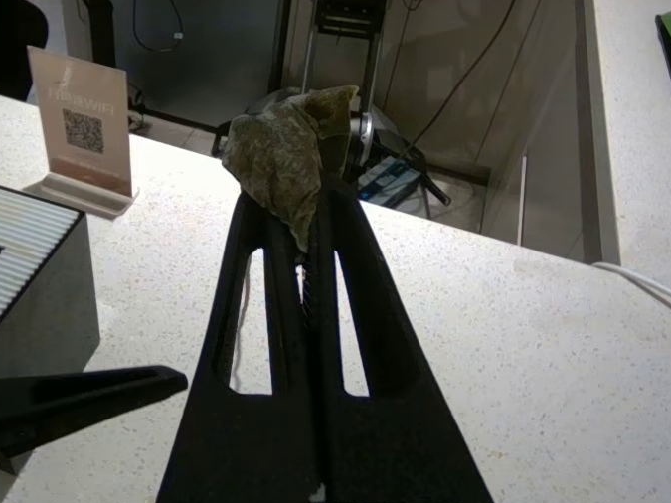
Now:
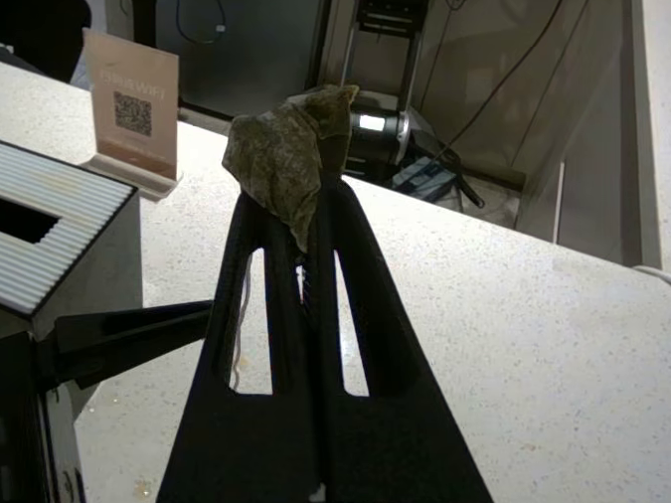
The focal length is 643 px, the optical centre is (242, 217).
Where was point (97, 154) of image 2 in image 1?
[50, 173]
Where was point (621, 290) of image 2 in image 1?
[582, 289]
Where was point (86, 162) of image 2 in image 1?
[39, 182]
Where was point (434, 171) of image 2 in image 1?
[399, 170]
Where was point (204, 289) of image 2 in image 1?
[164, 309]
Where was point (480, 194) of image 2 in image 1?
[446, 191]
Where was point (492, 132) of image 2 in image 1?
[455, 129]
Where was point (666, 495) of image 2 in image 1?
[632, 496]
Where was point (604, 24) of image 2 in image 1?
[559, 19]
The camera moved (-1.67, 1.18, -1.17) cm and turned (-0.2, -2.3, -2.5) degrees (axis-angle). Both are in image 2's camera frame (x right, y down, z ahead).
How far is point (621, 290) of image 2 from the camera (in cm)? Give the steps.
Same point in image 1: (582, 289)
Lens distortion: small
Without the rotation = (582, 289) rotated by (0.2, 2.3, 2.5) degrees = (612, 304)
Disparity in y = 304 − 290 = 14 px
Pixels from centre = 304 − 217 = 87 px
Depth = (focal length × move down − pixels from centre × move ahead) ÷ disparity = (643 × 1.18 − 87 × (-1.17)) ÷ 14 = (758.74 − (-101.79)) ÷ 14 = 860.53 ÷ 14 = 61.5 cm
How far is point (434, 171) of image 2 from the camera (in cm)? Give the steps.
Same point in image 1: (399, 170)
Lens distortion: small
Without the rotation = (399, 170) rotated by (0.2, 2.3, 2.5) degrees = (429, 175)
Disparity in x = 429 − 434 = -5 px, too small to triangulate
Depth by eye ≈ 162.4 cm
